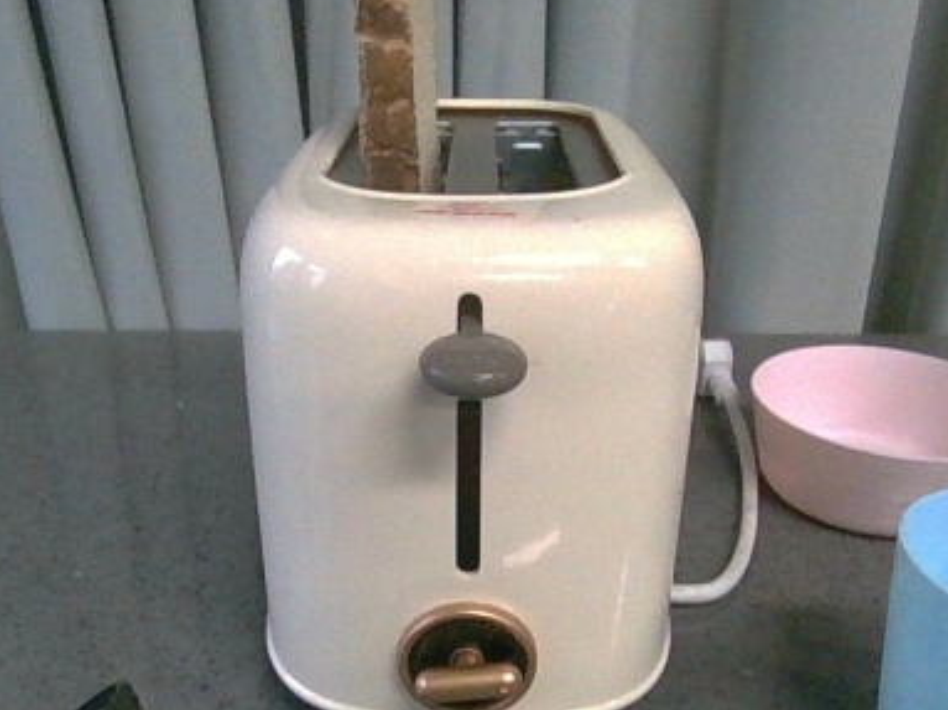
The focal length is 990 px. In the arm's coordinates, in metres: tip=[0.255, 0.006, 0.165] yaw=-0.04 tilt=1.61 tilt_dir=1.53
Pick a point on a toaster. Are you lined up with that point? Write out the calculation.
Toaster: pixel (466, 451)
Spot straight below the gripper: below the image
Error right in the image ≈ -0.006 m
Error up in the image ≈ 0.141 m
Image right, in the arm's axes = (cos(yaw), sin(yaw)) = (cos(-0.04), sin(-0.04)) = (0.999, -0.040)
Image up, in the arm's axes = (-sin(yaw), cos(yaw)) = (0.040, 0.999)
Move = error right × image right + error up × image up = -0.006 × (0.999, -0.040) + 0.141 × (0.040, 0.999) = (0.000, 0.141) m
New position = tip + move = (0.255, 0.006) + (0.000, 0.141) = (0.255, 0.147) m
Distance to move = √(0.000² + 0.141²) = 0.141 m
Lined up (within 0.02 m)? 0.141 ≥ 0.02, so no
